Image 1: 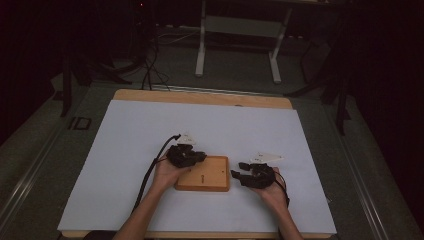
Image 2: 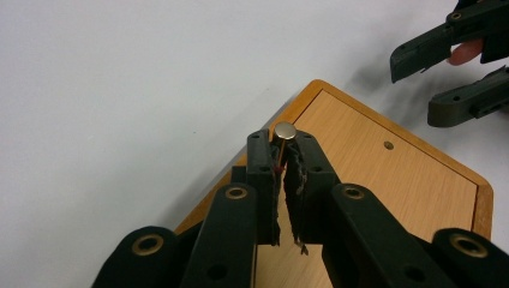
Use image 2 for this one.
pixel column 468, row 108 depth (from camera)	136 mm
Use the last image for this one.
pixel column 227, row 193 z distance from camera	66 mm
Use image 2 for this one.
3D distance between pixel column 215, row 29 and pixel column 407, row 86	165 mm
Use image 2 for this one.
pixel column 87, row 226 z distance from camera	115 mm
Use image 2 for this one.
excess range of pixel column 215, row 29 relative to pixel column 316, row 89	52 mm
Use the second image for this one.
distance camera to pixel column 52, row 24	182 mm
